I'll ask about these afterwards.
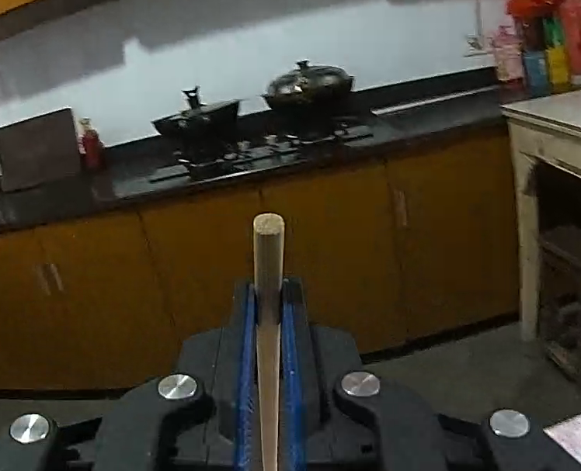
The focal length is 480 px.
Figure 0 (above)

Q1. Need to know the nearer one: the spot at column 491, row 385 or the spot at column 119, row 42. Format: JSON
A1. {"answer": "spot at column 491, row 385"}

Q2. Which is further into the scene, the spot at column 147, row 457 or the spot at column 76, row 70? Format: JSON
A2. {"answer": "spot at column 76, row 70"}

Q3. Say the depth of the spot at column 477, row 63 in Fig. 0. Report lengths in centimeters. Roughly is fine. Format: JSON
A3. {"answer_cm": 181}

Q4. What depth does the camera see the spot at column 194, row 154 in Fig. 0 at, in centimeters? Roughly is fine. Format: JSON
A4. {"answer_cm": 160}

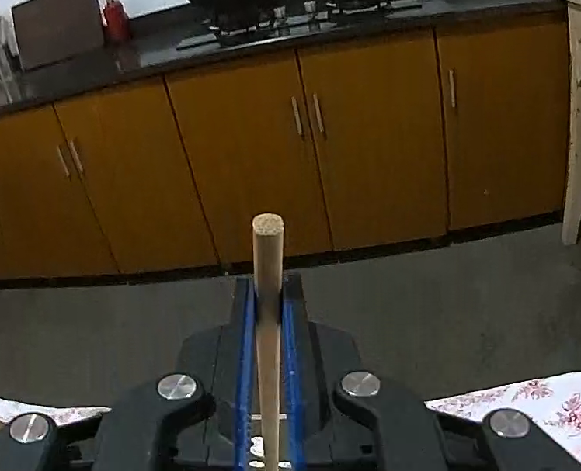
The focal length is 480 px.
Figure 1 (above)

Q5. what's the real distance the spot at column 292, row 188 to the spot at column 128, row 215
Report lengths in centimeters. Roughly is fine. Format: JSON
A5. {"answer_cm": 55}

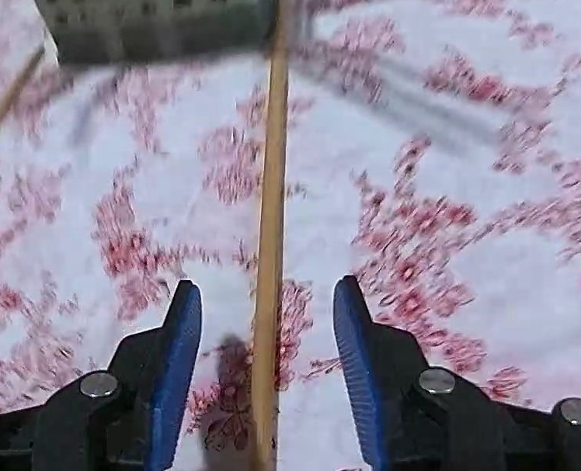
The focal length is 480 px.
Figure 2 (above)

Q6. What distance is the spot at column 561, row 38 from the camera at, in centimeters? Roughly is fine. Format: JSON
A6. {"answer_cm": 22}

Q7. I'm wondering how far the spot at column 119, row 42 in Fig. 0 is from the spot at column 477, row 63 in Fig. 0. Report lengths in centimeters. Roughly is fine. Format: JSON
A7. {"answer_cm": 150}

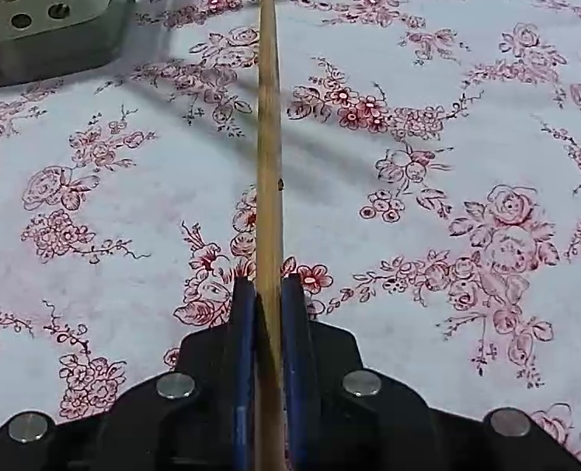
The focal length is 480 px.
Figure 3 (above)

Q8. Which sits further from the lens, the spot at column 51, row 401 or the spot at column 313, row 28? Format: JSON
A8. {"answer": "spot at column 313, row 28"}

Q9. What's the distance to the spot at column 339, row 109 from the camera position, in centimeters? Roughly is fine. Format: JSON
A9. {"answer_cm": 18}

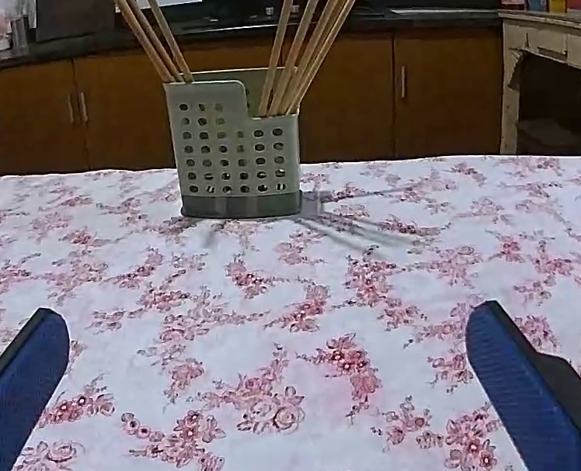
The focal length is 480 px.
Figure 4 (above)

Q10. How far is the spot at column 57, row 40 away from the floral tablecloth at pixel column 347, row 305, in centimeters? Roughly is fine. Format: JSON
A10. {"answer_cm": 213}

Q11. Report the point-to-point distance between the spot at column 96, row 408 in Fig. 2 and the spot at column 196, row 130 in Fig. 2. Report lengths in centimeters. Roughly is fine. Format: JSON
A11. {"answer_cm": 15}

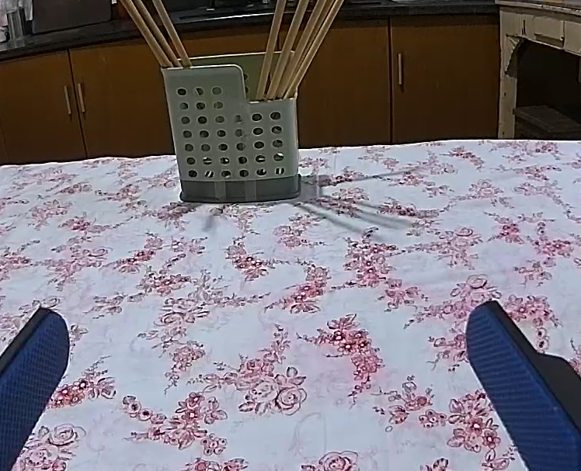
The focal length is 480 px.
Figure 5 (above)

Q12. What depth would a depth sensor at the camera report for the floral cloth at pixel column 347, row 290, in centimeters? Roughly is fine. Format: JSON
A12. {"answer_cm": 35}

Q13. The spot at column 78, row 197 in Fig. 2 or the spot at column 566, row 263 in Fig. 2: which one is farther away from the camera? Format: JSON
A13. {"answer": "spot at column 78, row 197 in Fig. 2"}

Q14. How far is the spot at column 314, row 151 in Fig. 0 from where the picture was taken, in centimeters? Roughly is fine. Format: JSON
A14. {"answer_cm": 143}

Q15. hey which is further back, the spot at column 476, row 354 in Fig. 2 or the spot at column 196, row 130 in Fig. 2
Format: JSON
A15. {"answer": "spot at column 196, row 130 in Fig. 2"}

